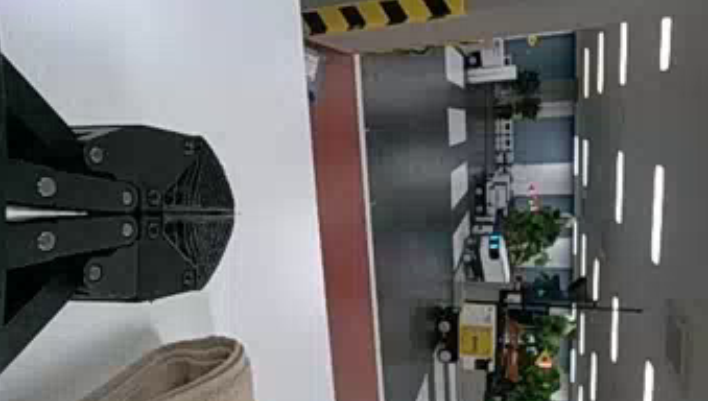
Let me know the depth of the surface at (554, 331). -> ~40.0 feet
If I'm looking through this camera, how far away is the surface at (521, 249)? -> ~27.8 feet
Report the depth value at the surface at (347, 105). -> ~9.7 feet
Does the surface at (441, 92) sit beyond the 9.6 feet mark from the camera? -> yes
Estimate depth: the surface at (399, 397). -> ~12.9 feet
